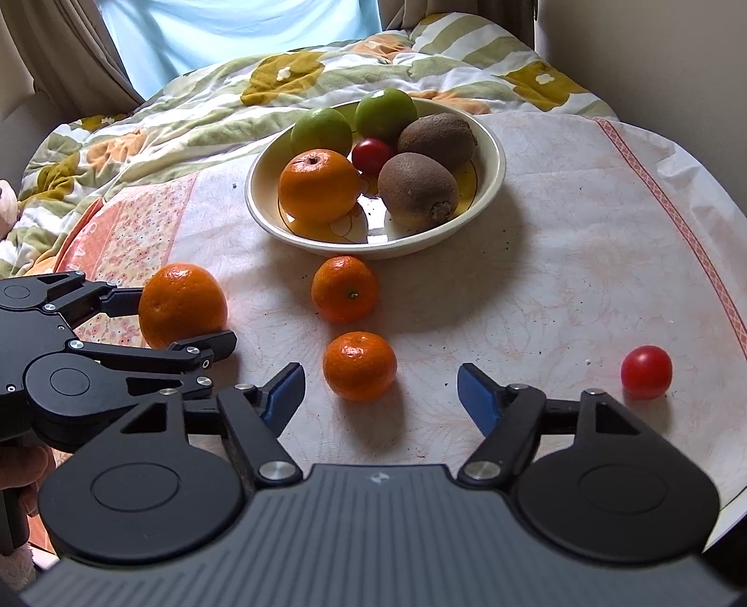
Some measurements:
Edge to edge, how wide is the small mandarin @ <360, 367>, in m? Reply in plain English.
A gripper closing on the small mandarin @ <360, 367> needs an opening of about 0.037 m.
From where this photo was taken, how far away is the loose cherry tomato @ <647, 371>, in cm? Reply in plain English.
The z-distance from the camera to the loose cherry tomato @ <647, 371> is 14.2 cm.
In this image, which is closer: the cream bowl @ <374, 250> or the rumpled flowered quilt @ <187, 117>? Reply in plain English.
Of the two, the cream bowl @ <374, 250> and the rumpled flowered quilt @ <187, 117>, the one nearest the camera is the cream bowl.
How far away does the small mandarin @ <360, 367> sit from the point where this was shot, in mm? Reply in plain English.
The small mandarin @ <360, 367> appears at a camera distance of 164 mm.
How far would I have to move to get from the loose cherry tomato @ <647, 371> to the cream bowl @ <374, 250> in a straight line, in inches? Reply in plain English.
The real-world distance between the loose cherry tomato @ <647, 371> and the cream bowl @ <374, 250> is approximately 6.7 in.
